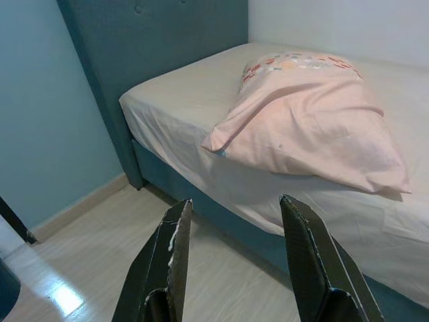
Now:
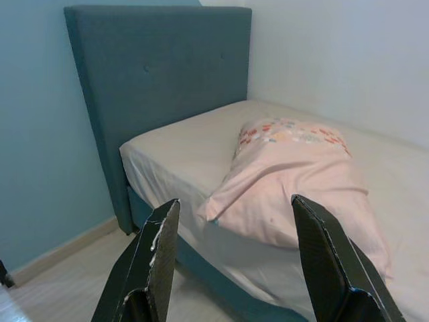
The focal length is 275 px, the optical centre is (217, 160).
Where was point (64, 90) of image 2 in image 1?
[52, 39]
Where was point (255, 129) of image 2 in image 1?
[258, 64]
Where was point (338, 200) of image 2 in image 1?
[351, 120]
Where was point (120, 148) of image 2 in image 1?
[119, 100]
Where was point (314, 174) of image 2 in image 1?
[324, 95]
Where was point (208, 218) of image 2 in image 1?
[213, 148]
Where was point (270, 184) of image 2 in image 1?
[277, 109]
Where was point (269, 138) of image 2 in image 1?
[274, 67]
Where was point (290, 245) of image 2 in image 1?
[302, 172]
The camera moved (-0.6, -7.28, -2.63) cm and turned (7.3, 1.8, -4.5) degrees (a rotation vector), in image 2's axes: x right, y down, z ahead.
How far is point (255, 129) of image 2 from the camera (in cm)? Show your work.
In image 1: (258, 64)
Lens distortion: small
Corrected for the turn = (258, 64) rotated by (-7.3, -1.8, 4.5) degrees = (254, 105)
Shift in y = 105 - 129 = -24 px
Pixels from centre = 105 - 160 = -55 px
Depth = (focal length * move down - pixels from centre * move ahead) / shift = (275 * (-7.28) - (-55) * (-2.63)) / (-24) = (-2002 - 144.65) / (-24) = -2146.65 / (-24) = 89.4 cm
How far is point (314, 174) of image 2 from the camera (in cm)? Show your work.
In image 1: (324, 95)
Lens distortion: small
Corrected for the turn = (324, 95) rotated by (-7.3, -1.8, 4.5) degrees = (315, 140)
Shift in y = 140 - 174 = -34 px
Pixels from centre = 140 - 160 = -20 px
Depth = (focal length * move down - pixels from centre * move ahead) / shift = (275 * (-7.28) - (-20) * (-2.63)) / (-34) = (-2002 - 52.6) / (-34) = -2054.6 / (-34) = 60.4 cm
